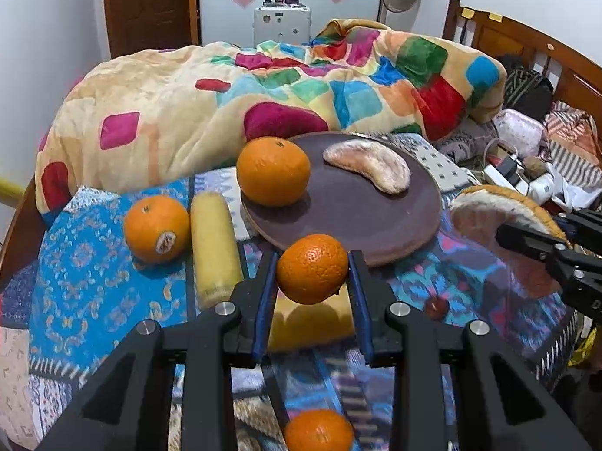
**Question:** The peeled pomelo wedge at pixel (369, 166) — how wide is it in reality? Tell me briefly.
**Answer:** Around 4.2 centimetres across.

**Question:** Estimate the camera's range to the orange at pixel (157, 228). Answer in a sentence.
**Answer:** That's 18.1 centimetres.

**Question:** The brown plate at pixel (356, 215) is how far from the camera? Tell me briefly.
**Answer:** 24.9 centimetres or so.

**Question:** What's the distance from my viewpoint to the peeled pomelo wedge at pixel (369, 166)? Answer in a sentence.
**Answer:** The camera is 28.4 centimetres from the peeled pomelo wedge at pixel (369, 166).

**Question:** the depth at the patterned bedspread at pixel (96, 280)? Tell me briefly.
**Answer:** About 17.5 centimetres from the camera.

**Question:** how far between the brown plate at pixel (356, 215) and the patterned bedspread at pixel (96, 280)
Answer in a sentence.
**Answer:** I'd say 25.9 centimetres.

